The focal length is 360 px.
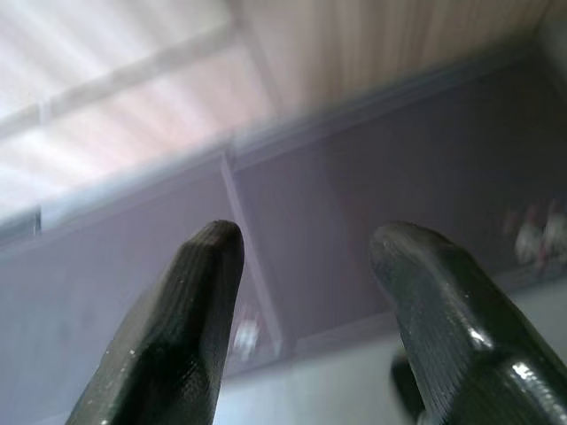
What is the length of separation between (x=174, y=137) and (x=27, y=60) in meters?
0.272

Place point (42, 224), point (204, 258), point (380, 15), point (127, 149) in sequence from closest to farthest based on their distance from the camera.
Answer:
1. point (204, 258)
2. point (380, 15)
3. point (127, 149)
4. point (42, 224)

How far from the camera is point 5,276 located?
3.051ft

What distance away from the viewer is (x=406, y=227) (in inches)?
3.40

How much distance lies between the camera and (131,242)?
2.787 ft

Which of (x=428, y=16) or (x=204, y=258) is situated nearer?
(x=204, y=258)

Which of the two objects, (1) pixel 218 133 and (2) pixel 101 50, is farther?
(1) pixel 218 133

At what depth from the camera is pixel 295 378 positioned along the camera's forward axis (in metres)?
0.647

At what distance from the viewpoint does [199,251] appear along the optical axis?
0.071 m

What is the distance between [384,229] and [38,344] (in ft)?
3.373

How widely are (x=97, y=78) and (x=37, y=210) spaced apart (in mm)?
435

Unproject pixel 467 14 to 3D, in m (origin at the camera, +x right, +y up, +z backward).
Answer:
(0.326, 0.356, -0.647)

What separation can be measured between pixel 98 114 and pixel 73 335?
0.546 metres

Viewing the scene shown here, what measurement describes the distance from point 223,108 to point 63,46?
0.872 ft

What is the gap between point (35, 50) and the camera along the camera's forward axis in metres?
0.438

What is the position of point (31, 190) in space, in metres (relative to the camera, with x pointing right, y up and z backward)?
(-0.512, 0.042, -0.720)

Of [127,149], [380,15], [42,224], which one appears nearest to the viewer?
[380,15]

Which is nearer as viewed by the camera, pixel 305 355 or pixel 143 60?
pixel 143 60

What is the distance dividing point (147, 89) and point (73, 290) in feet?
1.874

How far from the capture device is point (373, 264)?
94 mm

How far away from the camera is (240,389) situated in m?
0.670

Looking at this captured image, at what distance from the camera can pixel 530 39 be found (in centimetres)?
80.7

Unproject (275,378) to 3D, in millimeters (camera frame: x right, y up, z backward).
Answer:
(-21, -305, -657)
